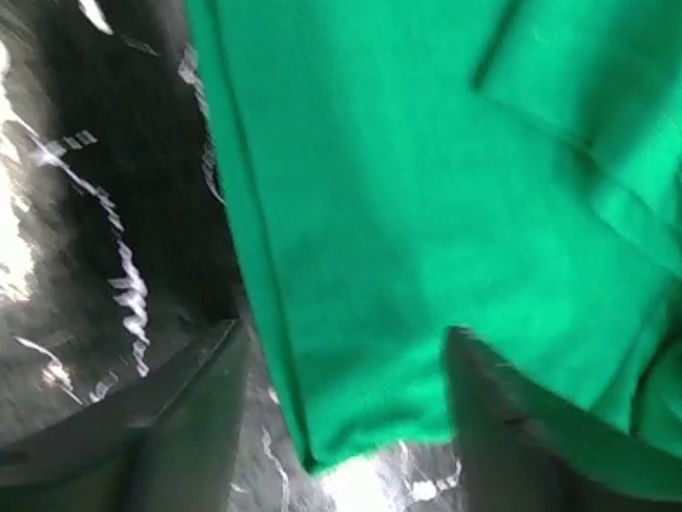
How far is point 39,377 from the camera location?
0.478ft

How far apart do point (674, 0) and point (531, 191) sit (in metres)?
0.049

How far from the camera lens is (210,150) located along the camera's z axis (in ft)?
0.449

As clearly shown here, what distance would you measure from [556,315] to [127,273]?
0.106 m

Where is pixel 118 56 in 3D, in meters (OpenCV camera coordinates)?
(-0.041, -0.037, 0.125)

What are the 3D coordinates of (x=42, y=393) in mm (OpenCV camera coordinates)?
(-65, 30, 147)

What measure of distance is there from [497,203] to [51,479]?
4.68 inches

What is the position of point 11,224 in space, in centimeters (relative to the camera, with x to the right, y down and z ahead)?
(-6.4, -0.6, 13.1)

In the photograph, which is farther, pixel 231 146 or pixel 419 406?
pixel 419 406

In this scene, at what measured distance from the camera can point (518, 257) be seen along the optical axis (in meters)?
0.165

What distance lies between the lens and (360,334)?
0.522ft

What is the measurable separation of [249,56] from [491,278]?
79 millimetres

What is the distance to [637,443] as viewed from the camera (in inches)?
3.37

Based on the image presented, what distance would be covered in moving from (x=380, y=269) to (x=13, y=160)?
7.9 cm

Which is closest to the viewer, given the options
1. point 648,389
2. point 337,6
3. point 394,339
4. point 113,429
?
point 113,429

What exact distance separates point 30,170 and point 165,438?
68 mm

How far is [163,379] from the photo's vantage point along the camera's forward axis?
10.8cm

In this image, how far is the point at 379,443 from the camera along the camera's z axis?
0.171m

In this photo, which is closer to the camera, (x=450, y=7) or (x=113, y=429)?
(x=113, y=429)

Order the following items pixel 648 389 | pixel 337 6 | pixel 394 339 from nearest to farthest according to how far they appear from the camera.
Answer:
pixel 337 6 → pixel 394 339 → pixel 648 389

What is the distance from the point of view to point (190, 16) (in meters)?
0.125

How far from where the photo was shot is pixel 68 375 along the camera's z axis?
14.7 centimetres

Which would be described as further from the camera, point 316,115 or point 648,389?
point 648,389
